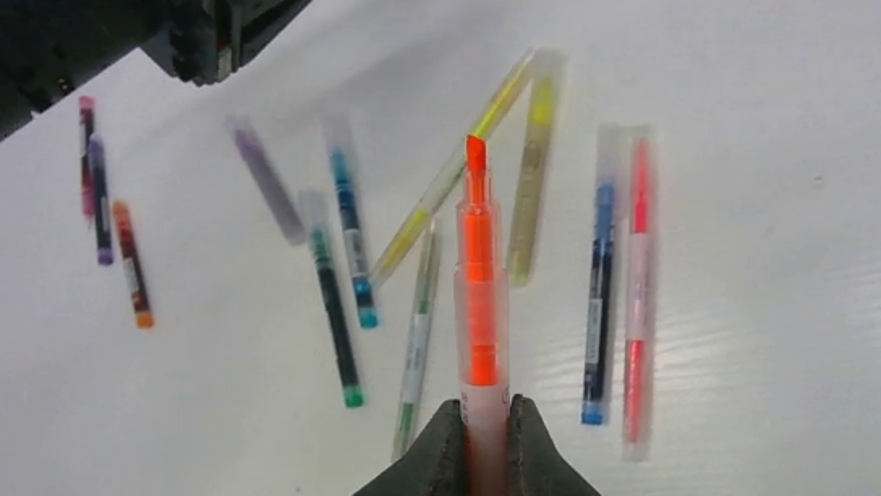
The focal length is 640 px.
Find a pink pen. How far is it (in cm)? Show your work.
Location: (642, 243)
Edges: (636, 459), (643, 133)
Apparent size = √((643 - 636)² + (459 - 133)²) = 326 px
Real size ≈ 14.9 cm
Depth = focal length · real size / apparent size = 640 · 14.9 / 326 = 29.3 cm
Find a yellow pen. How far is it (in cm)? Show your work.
Location: (548, 65)
Edges: (513, 284), (551, 49)
Apparent size = √((551 - 513)² + (284 - 49)²) = 238 px
Real size ≈ 12.3 cm
Depth = focal length · real size / apparent size = 640 · 12.3 / 238 = 33.1 cm
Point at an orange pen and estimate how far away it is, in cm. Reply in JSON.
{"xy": [480, 271], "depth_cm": 11.8}
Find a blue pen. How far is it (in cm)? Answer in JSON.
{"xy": [336, 125], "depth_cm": 39.8}
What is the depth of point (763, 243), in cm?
26.7
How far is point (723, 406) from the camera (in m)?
0.268
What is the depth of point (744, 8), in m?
0.281
